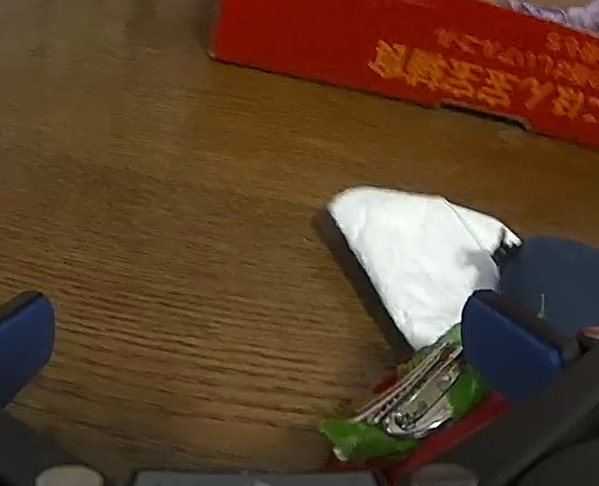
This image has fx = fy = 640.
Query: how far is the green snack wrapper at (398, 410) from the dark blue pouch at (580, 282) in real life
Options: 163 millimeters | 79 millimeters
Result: 79 millimeters
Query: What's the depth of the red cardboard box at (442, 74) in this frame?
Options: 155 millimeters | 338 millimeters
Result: 338 millimeters
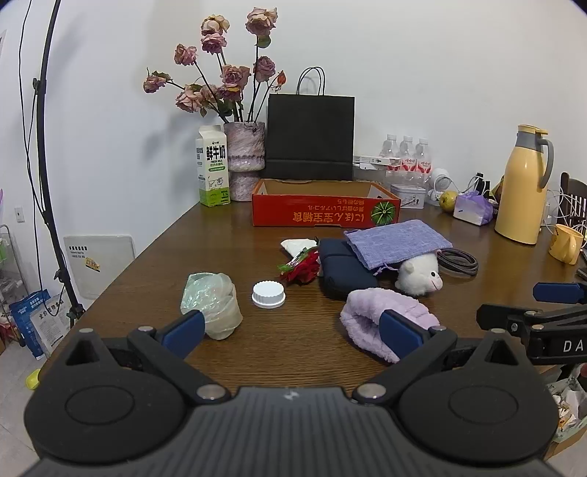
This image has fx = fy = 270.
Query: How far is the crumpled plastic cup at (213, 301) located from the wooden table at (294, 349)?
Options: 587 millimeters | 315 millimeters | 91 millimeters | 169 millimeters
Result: 91 millimeters
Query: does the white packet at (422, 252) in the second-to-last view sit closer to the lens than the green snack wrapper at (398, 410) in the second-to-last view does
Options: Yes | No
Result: No
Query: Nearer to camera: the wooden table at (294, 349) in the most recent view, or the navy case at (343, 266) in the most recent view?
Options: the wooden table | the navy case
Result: the wooden table
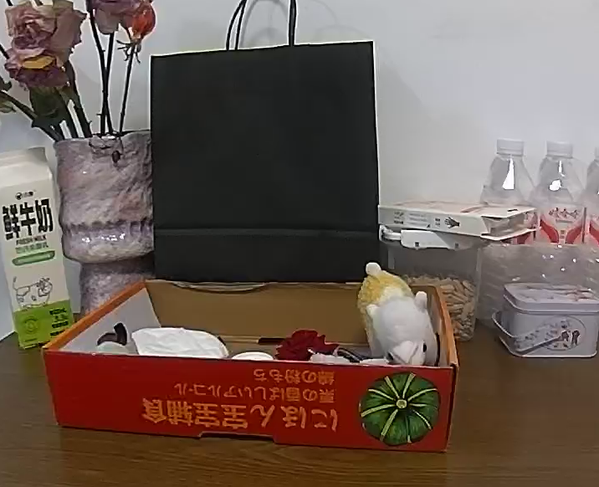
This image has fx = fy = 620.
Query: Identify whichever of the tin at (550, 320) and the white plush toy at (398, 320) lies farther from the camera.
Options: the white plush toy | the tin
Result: the tin
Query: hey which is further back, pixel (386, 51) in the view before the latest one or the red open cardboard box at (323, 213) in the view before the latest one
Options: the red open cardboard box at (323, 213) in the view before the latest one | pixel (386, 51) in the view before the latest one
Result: pixel (386, 51) in the view before the latest one
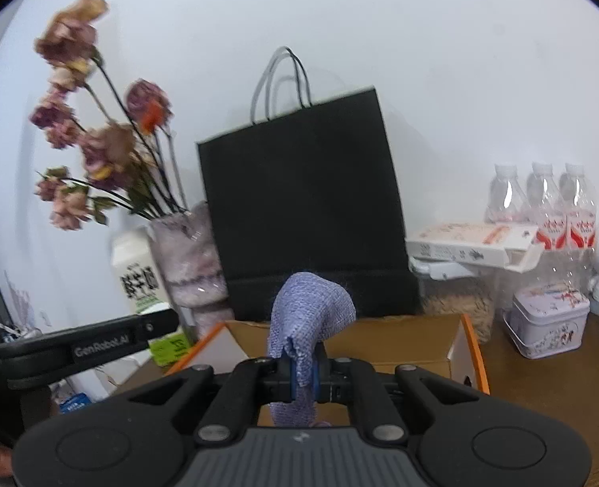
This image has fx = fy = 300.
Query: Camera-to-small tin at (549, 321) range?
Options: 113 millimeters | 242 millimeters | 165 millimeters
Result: 242 millimeters
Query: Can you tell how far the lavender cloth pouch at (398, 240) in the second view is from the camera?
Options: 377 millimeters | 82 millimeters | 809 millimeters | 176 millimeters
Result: 377 millimeters
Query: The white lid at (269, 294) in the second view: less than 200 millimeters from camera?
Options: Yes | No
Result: No
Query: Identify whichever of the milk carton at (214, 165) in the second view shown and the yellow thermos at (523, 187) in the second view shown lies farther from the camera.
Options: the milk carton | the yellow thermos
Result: the milk carton
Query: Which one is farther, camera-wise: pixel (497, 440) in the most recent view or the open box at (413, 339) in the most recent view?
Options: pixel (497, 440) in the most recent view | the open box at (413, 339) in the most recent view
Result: the open box at (413, 339) in the most recent view
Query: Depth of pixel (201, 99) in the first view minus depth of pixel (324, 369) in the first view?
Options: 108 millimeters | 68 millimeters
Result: 108 millimeters
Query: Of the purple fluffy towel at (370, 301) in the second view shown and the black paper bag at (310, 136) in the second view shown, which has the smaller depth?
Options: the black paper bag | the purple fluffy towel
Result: the purple fluffy towel
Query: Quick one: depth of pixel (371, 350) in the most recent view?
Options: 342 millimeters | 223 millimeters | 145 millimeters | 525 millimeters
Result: 342 millimeters
